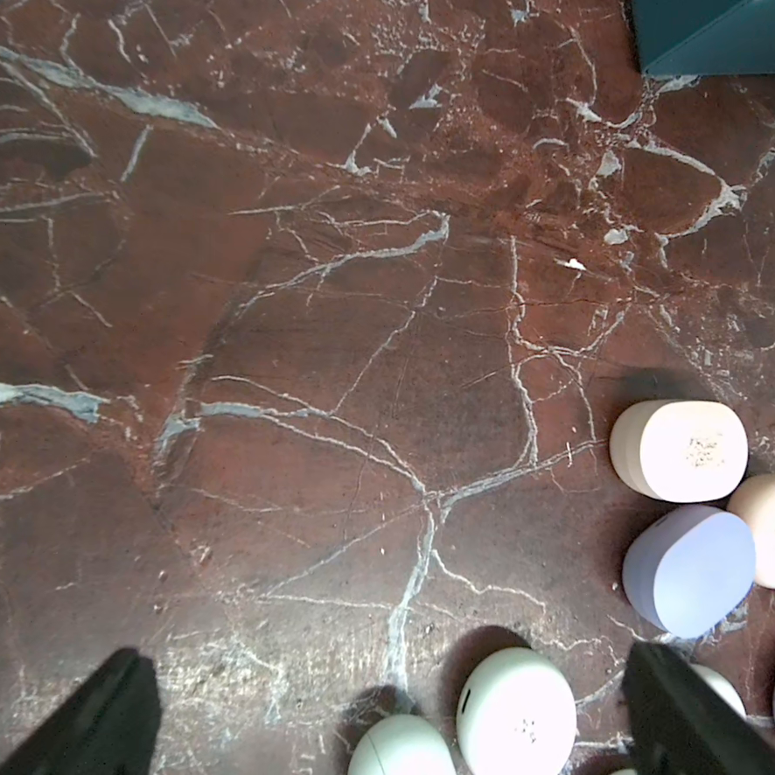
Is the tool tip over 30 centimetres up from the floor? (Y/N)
N
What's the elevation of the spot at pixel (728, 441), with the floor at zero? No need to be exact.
approx. 3 centimetres
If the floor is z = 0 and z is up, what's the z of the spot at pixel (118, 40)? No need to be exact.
approx. 0 centimetres
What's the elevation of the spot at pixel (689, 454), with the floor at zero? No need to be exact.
approx. 3 centimetres
